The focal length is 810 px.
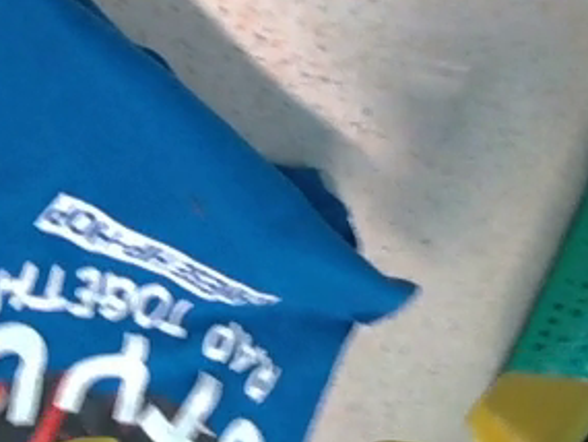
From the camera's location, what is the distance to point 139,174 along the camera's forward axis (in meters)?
0.206

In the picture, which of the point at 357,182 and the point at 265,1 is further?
the point at 357,182

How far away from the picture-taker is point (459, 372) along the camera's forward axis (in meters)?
0.531

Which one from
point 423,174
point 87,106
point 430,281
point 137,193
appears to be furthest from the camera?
point 430,281

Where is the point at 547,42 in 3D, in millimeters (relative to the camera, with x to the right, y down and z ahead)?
(147, -104, 476)

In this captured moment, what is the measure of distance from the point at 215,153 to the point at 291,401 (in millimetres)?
120

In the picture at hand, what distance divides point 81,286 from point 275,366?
0.314 ft

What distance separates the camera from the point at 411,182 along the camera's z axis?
0.402 m

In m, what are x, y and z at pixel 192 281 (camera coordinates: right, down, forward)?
(-0.031, 0.018, 0.242)

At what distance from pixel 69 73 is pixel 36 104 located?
0.034 ft

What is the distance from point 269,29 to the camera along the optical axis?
0.286m

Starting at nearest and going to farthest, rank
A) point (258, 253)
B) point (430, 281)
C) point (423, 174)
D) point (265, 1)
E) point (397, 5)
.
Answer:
point (258, 253) → point (265, 1) → point (397, 5) → point (423, 174) → point (430, 281)

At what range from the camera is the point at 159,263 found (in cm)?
23.1

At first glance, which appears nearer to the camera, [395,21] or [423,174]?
[395,21]

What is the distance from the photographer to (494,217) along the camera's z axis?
49.5 cm

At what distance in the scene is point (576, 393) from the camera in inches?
10.46

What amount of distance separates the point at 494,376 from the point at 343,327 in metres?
0.295

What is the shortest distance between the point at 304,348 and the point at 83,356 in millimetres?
99

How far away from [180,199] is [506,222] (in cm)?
33.4

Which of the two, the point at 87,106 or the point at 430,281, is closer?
the point at 87,106

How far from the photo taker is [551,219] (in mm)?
574

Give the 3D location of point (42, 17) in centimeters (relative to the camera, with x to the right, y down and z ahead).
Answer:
(-5.5, -4.4, 16.9)

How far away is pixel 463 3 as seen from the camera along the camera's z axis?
1.265 ft
